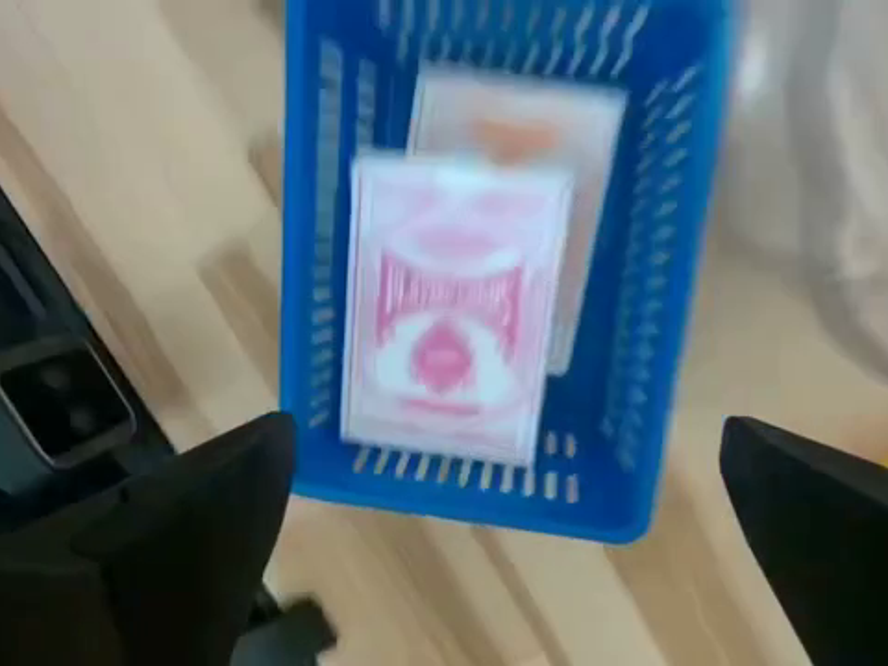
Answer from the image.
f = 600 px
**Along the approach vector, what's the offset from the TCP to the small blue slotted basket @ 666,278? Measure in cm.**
roughly 6.3 centimetres

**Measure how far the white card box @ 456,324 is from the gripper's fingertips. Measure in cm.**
roughly 7.9 centimetres

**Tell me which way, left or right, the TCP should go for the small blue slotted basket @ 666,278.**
right

